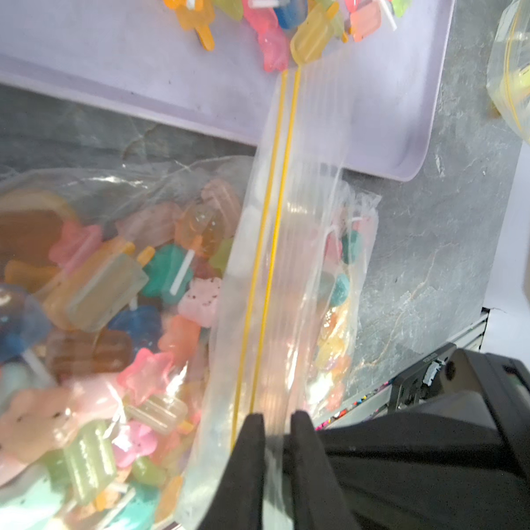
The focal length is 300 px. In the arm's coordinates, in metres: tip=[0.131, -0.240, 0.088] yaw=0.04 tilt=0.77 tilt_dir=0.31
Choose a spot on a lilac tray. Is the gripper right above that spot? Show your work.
Lilac tray: at (110, 54)
Going straight down, the gripper lands at: (270, 429)
Gap right in the picture ≈ -0.012 m
Gap up in the picture ≈ 0.112 m
Picture right, in the arm's axes = (cos(yaw), sin(yaw)) = (cos(0.04), sin(0.04)) = (0.999, 0.040)
Picture up, in the arm's axes = (-sin(yaw), cos(yaw)) = (-0.040, 0.999)
Move = gap right × picture right + gap up × picture up = -0.012 × (0.999, 0.040) + 0.112 × (-0.040, 0.999) = (-0.016, 0.111) m
Target = tip + move = (0.131, -0.240) + (-0.016, 0.111) = (0.115, -0.129) m
Distance to move = √((-0.016)² + 0.111²) = 0.112 m
Lined up (within 0.02 m)? 0.112 ≥ 0.02, so no
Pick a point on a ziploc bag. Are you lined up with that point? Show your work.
Ziploc bag: at (27, 334)
Going straight down, the gripper lands at: (270, 429)
Gap right in the picture ≈ -0.051 m
Gap up in the picture ≈ 0.032 m
Picture right, in the arm's axes = (cos(yaw), sin(yaw)) = (cos(0.04), sin(0.04)) = (0.999, 0.040)
Picture up, in the arm's axes = (-sin(yaw), cos(yaw)) = (-0.040, 0.999)
Move = gap right × picture right + gap up × picture up = -0.051 × (0.999, 0.040) + 0.032 × (-0.040, 0.999) = (-0.052, 0.030) m
Target = tip + move = (0.131, -0.240) + (-0.052, 0.030) = (0.079, -0.210) m
Distance to move = √((-0.052)² + 0.030²) = 0.060 m
Lined up (within 0.02 m)? 0.060 ≥ 0.02, so no
